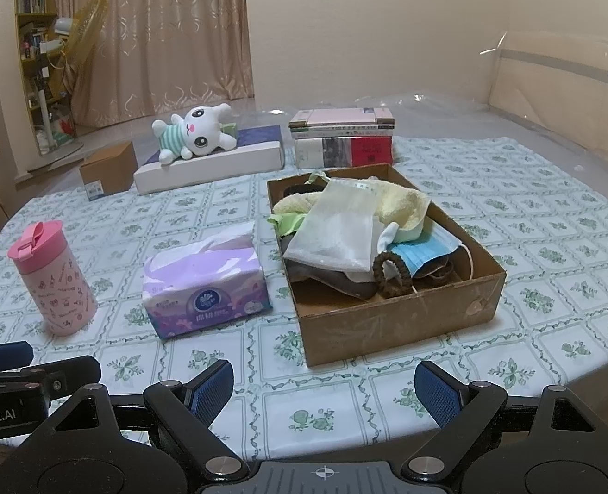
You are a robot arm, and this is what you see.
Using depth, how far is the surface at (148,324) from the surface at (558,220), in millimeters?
700

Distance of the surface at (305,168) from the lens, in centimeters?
78.0

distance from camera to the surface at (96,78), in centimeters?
189.0

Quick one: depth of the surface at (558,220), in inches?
20.8

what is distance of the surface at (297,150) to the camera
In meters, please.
0.764

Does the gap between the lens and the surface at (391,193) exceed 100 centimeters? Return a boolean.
False

